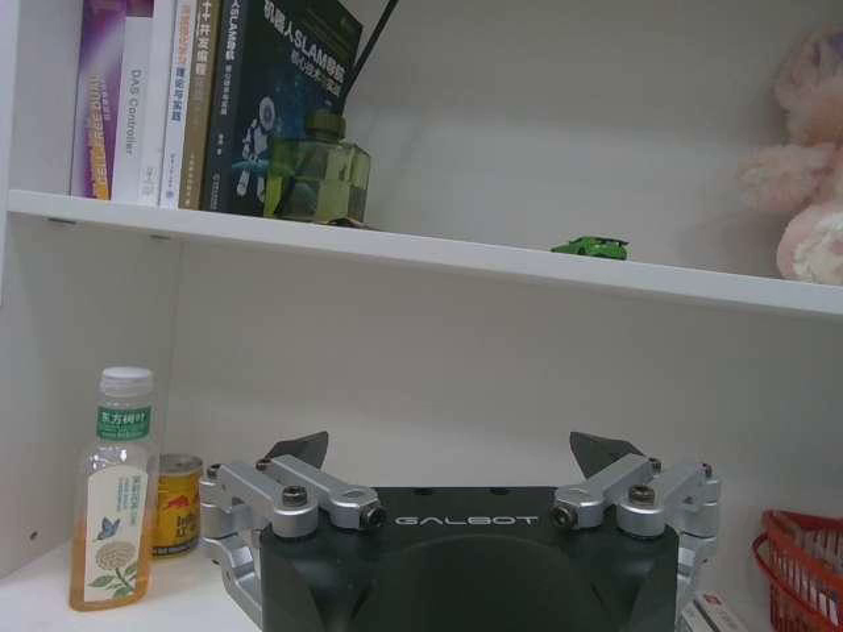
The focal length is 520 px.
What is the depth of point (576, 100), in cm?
57.8
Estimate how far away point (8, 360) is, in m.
0.44
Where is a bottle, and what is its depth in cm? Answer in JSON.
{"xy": [112, 494], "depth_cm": 43.1}
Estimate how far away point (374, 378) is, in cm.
62.7
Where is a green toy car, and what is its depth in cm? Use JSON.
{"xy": [592, 245], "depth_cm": 42.0}
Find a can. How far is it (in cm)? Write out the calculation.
Position in the image: (175, 503)
Opposite edges: (174, 554), (183, 454)
Size in pixels = √((183 − 174)² + (554 − 454)²) = 100 px
Physical size ≈ 10.1 cm
Depth = focal length × physical size ÷ size in pixels = 520 × 10.1 ÷ 100 = 52.5 cm
